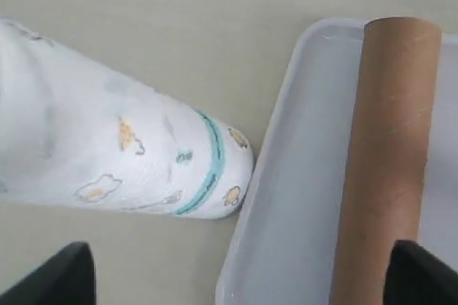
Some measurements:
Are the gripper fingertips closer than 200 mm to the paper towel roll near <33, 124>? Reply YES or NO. YES.
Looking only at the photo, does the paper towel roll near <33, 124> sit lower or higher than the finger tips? Higher.
